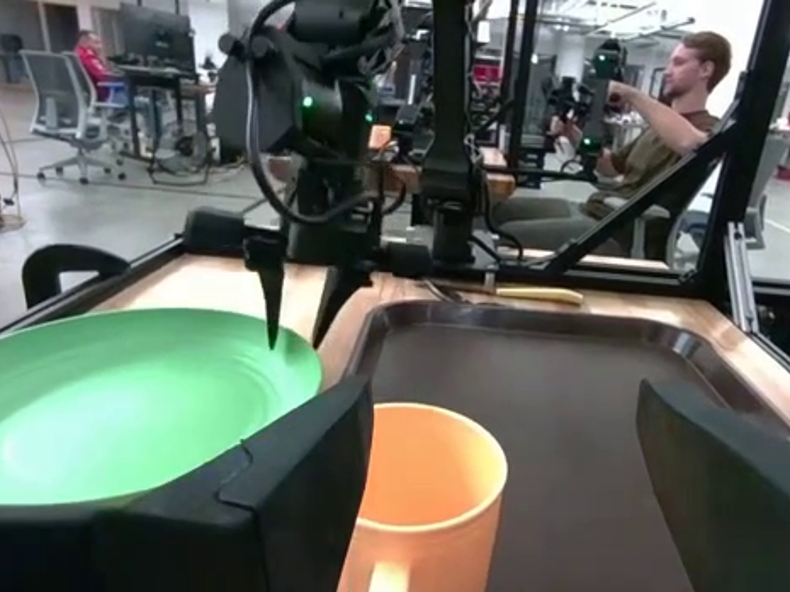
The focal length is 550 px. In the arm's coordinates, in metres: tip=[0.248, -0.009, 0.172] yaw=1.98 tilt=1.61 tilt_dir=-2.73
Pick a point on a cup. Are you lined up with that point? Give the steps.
Cup: at (417, 567)
Where the gripper would land if lowered straight down: below the picture
Gap right in the picture ≈ -0.020 m
Gap up in the picture ≈ 0.070 m
Picture right, in the arm's axes = (cos(yaw), sin(yaw)) = (cos(1.98), sin(1.98)) = (-0.398, 0.917)
Picture up, in the arm's axes = (-sin(yaw), cos(yaw)) = (-0.917, -0.398)
Move = gap right * picture right + gap up * picture up = -0.020 * (-0.398, 0.917) + 0.070 * (-0.917, -0.398) = (-0.056, -0.046) m
Target = tip + move = (0.248, -0.009) + (-0.056, -0.046) = (0.192, -0.055) m
Distance to move = sqrt((-0.056)^2 + (-0.046)^2) = 0.072 m
Lined up (within 0.02 m)? 0.072 >= 0.02, so no
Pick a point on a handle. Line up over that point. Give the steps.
Handle: at (389, 586)
Where the gripper would land if lowered straight down: below the picture
Gap right in the picture ≈ -0.029 m
Gap up in the picture ≈ 0.062 m
Picture right, in the arm's axes = (cos(yaw), sin(yaw)) = (cos(1.98), sin(1.98)) = (-0.398, 0.917)
Picture up, in the arm's axes = (-sin(yaw), cos(yaw)) = (-0.917, -0.398)
Move = gap right * picture right + gap up * picture up = -0.029 * (-0.398, 0.917) + 0.062 * (-0.917, -0.398) = (-0.045, -0.051) m
Target = tip + move = (0.248, -0.009) + (-0.045, -0.051) = (0.203, -0.060) m
Distance to move = sqrt((-0.045)^2 + (-0.051)^2) = 0.068 m
Lined up before the move (within 0.02 m)? 0.068 >= 0.02, so no
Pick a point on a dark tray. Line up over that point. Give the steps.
Dark tray: at (534, 371)
Where the gripper would land if lowered straight down: below the picture
Gap right in the picture ≈ 0.070 m
Gap up in the picture ≈ 0.389 m
Picture right, in the arm's axes = (cos(yaw), sin(yaw)) = (cos(1.98), sin(1.98)) = (-0.398, 0.917)
Picture up, in the arm's axes = (-sin(yaw), cos(yaw)) = (-0.917, -0.398)
Move = gap right * picture right + gap up * picture up = 0.070 * (-0.398, 0.917) + 0.389 * (-0.917, -0.398) = (-0.385, -0.091) m
Target = tip + move = (0.248, -0.009) + (-0.385, -0.091) = (-0.137, -0.100) m
Distance to move = sqrt((-0.385)^2 + (-0.091)^2) = 0.396 m
Lined up before the move (within 0.02 m)? 0.396 >= 0.02, so no
